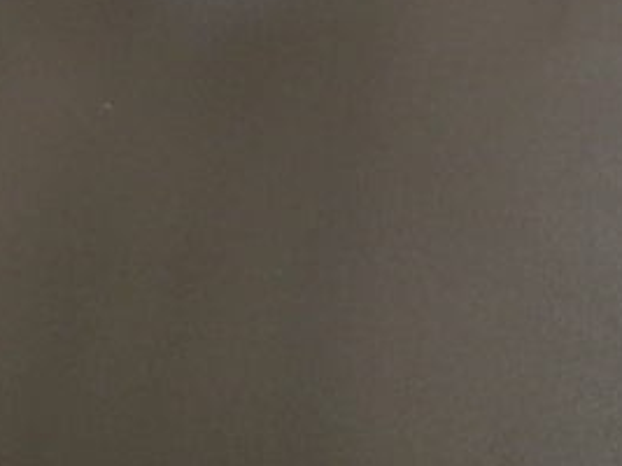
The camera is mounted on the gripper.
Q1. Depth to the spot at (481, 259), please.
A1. 32.4 cm

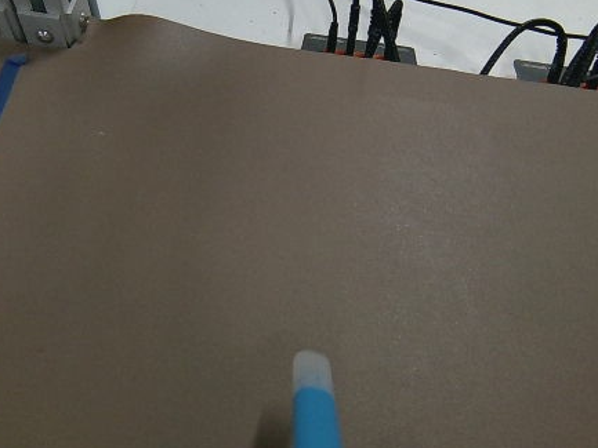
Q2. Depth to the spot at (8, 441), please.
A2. 27.1 cm

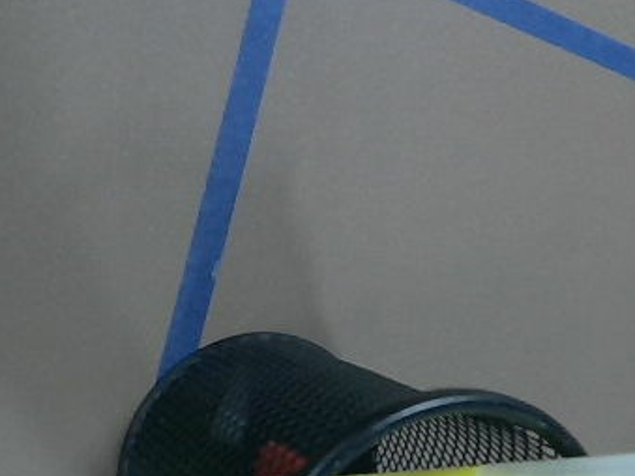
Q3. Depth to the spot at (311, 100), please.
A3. 25.4 cm

